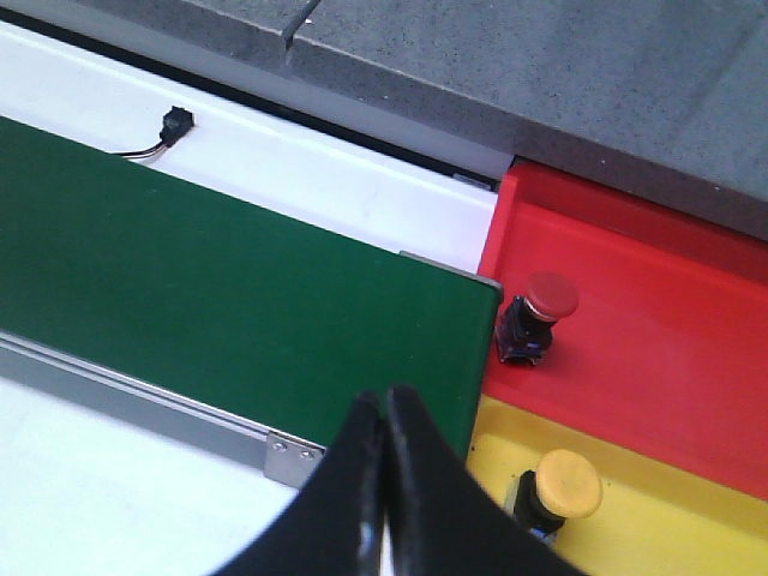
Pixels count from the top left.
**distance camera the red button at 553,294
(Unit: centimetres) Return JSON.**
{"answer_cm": 40.6}

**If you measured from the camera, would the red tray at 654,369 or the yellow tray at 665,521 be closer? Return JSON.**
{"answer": "yellow tray"}

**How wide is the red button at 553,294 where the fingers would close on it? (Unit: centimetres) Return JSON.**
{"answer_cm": 3.4}

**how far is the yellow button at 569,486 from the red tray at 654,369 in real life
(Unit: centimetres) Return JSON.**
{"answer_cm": 19.6}

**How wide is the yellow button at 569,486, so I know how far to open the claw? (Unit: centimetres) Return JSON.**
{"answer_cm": 3.7}

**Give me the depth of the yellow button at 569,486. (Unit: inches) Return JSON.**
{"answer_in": 12.9}

